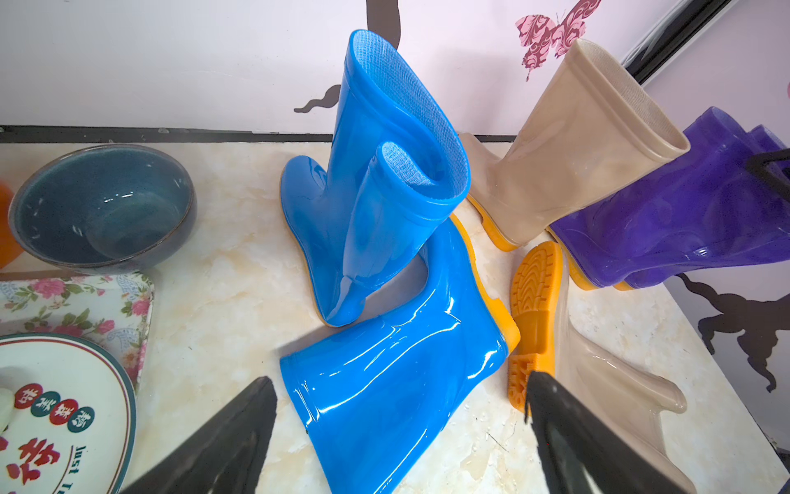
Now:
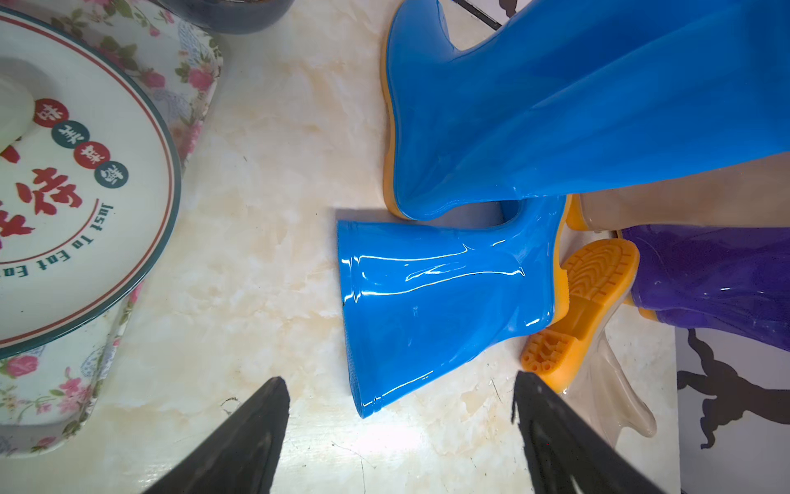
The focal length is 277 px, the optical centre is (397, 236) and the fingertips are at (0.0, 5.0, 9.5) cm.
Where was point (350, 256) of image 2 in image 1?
[297, 386]
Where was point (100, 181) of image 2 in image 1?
[72, 429]
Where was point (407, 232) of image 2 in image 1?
[339, 340]
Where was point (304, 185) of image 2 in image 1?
[245, 343]
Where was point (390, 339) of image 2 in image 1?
[359, 442]
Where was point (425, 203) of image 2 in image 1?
[343, 308]
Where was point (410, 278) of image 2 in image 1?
[358, 377]
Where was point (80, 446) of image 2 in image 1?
out of view
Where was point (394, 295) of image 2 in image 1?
[351, 399]
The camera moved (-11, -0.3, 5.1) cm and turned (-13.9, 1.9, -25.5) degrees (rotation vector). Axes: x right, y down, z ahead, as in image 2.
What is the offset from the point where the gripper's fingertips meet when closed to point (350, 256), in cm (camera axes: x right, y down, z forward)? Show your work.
Match in image 1: (297, 386)
Lens distortion: small
With the camera's turn undone = (297, 386) rotated by (13.9, -1.9, 25.5) degrees = (257, 257)
Parallax in x = 257 − 350 = -93 px
Pixels from centre = 257 − 397 = -140 px
Depth = (focal length × move right − pixels from centre × move ahead) ÷ parallax = (277 × (-11) − (-140) × 5.1) ÷ (-93) = (-3047 − (-714)) ÷ (-93) = -2333 ÷ (-93) = 25.1 cm
Right of the camera ≈ -4.4 cm
Down from the camera ≈ 1.7 cm
From the fingertips = (right, down, depth) − fingertips = (-4.4, 1.7, 25.1) − (0.0, 5.0, 9.5) = (-4.4, -3.3, 15.6) cm
If I closed now, would that point be between the fingertips? no
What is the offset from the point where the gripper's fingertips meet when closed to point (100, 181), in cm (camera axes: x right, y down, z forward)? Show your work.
Match in image 1: (72, 429)
Lens distortion: small
With the camera's turn undone = (72, 429) rotated by (13.9, -1.9, 25.5) degrees = (37, 202)
Parallax in x = 37 − 100 = -63 px
Pixels from centre = 37 − 397 = -360 px
Depth = (focal length × move right − pixels from centre × move ahead) ÷ parallax = (277 × (-11) − (-360) × 5.1) ÷ (-63) = (-3047 − (-1836)) ÷ (-63) = -1211 ÷ (-63) = 19.2 cm
Right of the camera ≈ -20.8 cm
Down from the camera ≈ -3.6 cm
From the fingertips = (right, down, depth) − fingertips = (-20.8, -3.6, 19.2) − (0.0, 5.0, 9.5) = (-20.8, -8.6, 9.7) cm
If I closed now, would that point be between the fingertips? no
